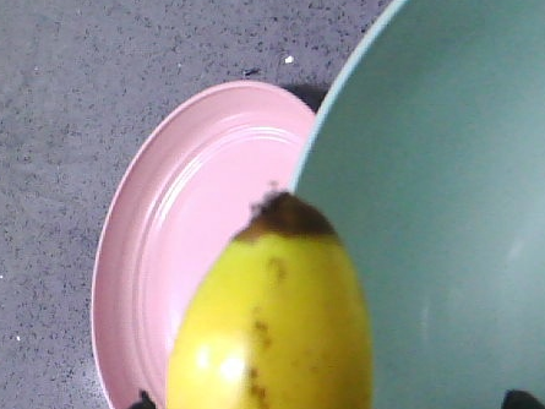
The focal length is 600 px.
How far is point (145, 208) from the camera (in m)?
0.377
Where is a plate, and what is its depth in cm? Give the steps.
Position in the image: (229, 146)
Edges: (99, 373), (260, 82)
Size in the image = √((260 − 99)² + (373 − 82)²) = 333 px
Real size ≈ 19.0 cm
Distance from the camera = focal length × real size ÷ size in the image = 600 × 19.0 ÷ 333 = 34.2 cm
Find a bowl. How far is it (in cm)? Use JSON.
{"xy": [505, 164], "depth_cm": 20.5}
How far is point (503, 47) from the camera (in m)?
0.179
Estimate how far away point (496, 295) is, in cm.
21.3
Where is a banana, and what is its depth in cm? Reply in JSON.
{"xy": [271, 387], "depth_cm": 9.0}
